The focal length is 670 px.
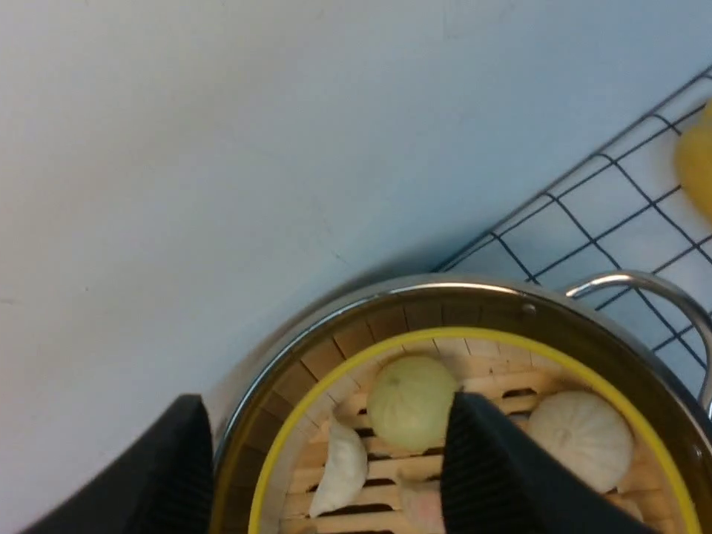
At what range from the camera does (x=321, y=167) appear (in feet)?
0.877

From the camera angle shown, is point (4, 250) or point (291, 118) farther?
point (291, 118)

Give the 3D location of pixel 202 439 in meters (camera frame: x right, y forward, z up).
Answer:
(-0.025, 0.107, -0.028)

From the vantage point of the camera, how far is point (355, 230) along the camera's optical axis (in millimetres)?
323

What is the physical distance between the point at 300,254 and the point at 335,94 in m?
0.089

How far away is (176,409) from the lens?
10.6cm

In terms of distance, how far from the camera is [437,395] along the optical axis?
1.097 feet

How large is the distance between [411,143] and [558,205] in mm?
168

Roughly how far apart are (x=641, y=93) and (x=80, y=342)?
1.120ft

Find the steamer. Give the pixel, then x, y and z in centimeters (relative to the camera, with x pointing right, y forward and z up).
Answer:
(502, 337), at (7.1, 33.2, -3.5)

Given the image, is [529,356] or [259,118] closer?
[259,118]

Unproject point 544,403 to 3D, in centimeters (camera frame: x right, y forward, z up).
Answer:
(9.1, 33.2, -6.6)

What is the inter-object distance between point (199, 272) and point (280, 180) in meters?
0.051

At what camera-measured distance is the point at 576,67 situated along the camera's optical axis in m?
0.331

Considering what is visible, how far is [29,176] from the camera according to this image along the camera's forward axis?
0.615 ft

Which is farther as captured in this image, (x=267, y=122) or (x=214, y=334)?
(x=214, y=334)

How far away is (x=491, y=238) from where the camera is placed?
42.6cm

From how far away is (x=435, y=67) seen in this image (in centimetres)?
26.5
